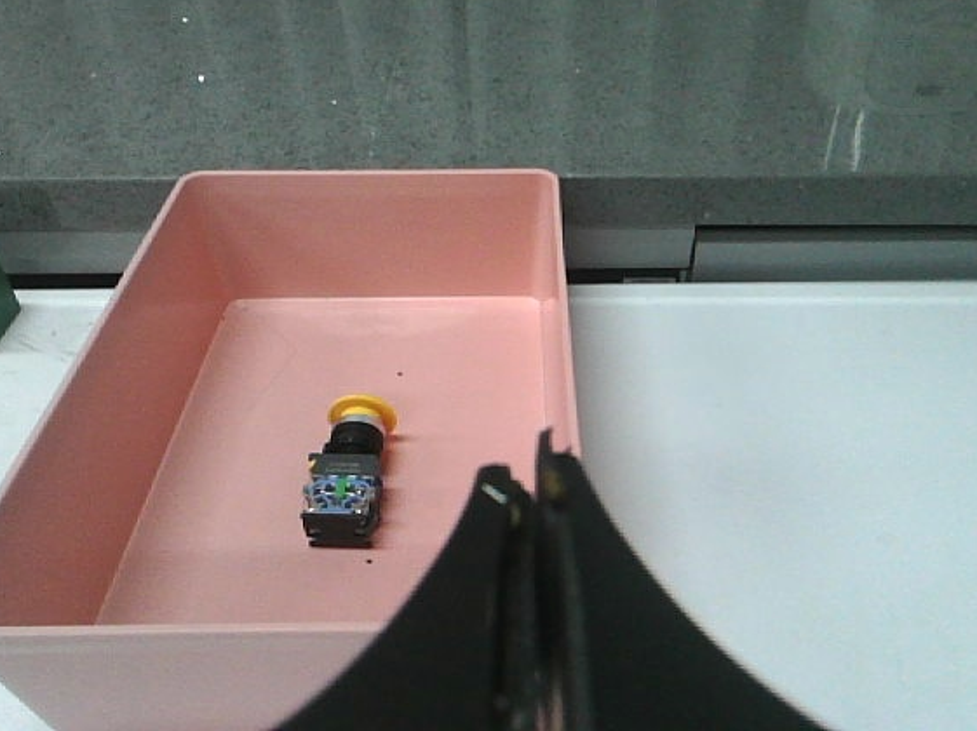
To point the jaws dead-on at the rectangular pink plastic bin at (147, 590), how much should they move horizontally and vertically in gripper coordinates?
185 millimeters left / 214 millimeters down
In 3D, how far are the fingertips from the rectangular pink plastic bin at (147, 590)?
Approx. 375 millimeters
